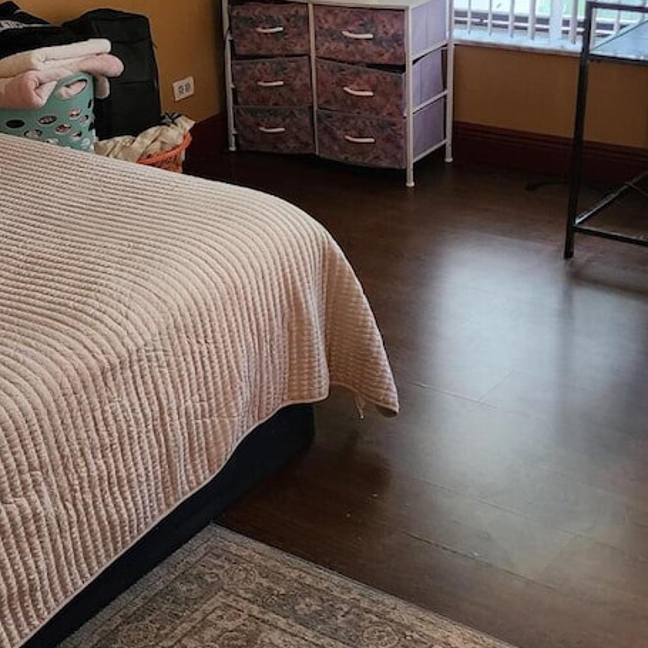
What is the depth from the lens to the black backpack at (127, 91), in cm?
392.2
